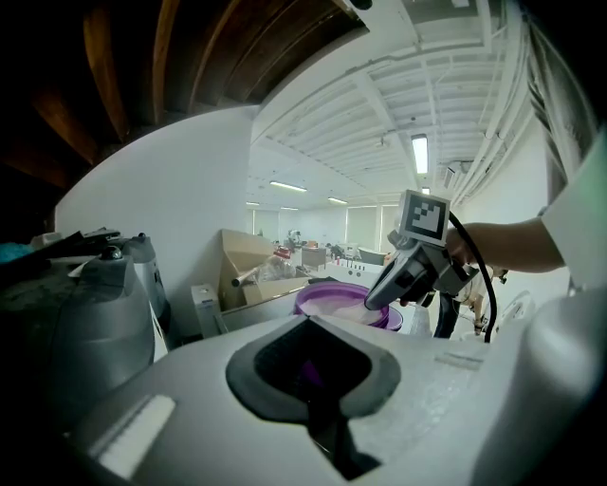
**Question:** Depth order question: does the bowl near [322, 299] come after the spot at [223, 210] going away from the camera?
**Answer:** nope

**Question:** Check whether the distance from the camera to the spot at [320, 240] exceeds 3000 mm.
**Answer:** yep

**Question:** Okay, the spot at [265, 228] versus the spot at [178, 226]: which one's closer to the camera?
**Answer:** the spot at [178, 226]

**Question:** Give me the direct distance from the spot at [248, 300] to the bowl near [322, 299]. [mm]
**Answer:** 520 mm

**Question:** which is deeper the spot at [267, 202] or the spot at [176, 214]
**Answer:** the spot at [267, 202]

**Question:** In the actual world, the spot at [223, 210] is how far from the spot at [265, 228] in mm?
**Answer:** 4366 mm

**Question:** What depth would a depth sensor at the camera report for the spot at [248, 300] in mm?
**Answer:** 648 mm

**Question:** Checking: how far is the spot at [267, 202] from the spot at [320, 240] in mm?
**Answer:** 2424 mm

